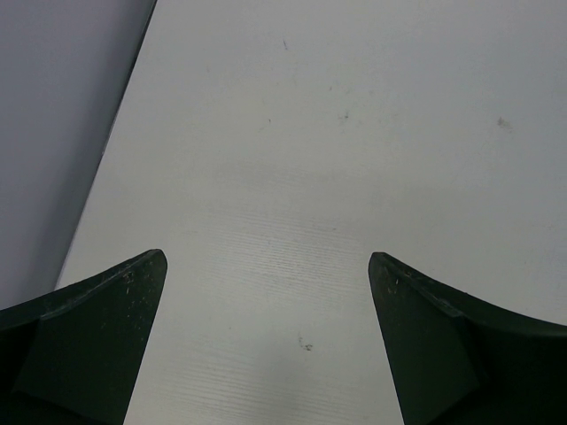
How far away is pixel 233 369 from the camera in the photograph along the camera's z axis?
1.169 ft

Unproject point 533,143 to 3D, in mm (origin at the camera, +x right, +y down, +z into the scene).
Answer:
(304, -89, 410)

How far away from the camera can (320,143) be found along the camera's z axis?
0.419m

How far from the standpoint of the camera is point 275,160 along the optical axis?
16.35 inches

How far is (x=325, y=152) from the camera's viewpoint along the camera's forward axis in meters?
0.416

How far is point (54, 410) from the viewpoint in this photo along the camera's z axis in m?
0.079

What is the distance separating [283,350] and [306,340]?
0.026 metres

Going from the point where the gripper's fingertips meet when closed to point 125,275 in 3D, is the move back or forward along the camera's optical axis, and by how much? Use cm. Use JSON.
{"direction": "back", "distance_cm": 3.7}

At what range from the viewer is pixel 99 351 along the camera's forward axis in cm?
9.7

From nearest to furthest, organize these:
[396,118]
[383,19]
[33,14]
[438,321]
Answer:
[438,321] < [33,14] < [396,118] < [383,19]

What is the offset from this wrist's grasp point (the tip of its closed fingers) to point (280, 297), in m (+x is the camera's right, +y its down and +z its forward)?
(0.006, 0.068, 0.225)

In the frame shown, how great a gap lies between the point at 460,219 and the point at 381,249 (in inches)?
3.85

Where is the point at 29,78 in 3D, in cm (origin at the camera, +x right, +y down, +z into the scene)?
(-25.0, -14.0, 34.2)

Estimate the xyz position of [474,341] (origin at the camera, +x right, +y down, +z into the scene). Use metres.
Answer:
(0.040, 0.025, 0.070)

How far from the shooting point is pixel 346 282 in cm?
37.6

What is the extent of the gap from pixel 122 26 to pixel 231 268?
36.5cm

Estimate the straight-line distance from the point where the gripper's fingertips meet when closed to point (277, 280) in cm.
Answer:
23.5

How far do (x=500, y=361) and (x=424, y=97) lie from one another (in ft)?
1.422

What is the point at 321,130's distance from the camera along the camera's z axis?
424 millimetres

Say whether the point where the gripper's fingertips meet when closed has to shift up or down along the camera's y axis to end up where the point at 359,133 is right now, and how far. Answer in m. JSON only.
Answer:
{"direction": "up", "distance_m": 0.120}

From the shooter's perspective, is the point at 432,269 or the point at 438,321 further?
the point at 432,269

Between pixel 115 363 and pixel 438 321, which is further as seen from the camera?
pixel 115 363

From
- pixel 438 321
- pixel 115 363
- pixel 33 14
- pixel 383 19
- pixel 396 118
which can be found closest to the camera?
pixel 438 321

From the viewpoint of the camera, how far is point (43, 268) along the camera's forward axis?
393 mm

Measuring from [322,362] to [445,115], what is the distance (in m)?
0.326

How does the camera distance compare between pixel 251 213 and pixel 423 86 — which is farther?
pixel 423 86

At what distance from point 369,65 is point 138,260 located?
0.419 m
